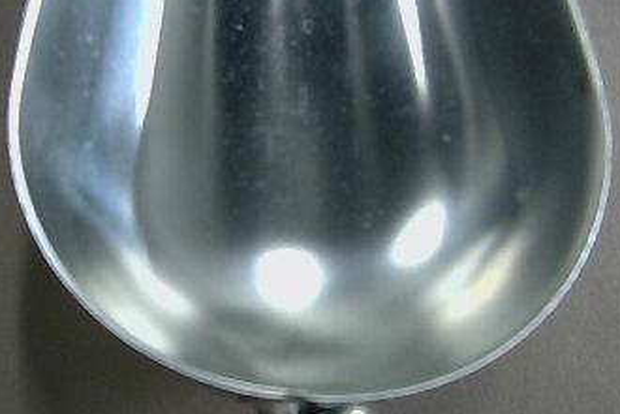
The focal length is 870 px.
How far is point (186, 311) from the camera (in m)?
0.160
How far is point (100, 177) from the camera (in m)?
0.163
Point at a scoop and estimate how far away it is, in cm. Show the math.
Location: (312, 136)
Endpoints: (42, 250), (589, 250)
Span in pixels = 589 - 42 = 547 px
Actual span ≈ 10.5 cm
Distance = focal length * actual span / span in pixels = 870 * 10.5 / 547 = 16.7 cm
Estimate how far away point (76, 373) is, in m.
0.179
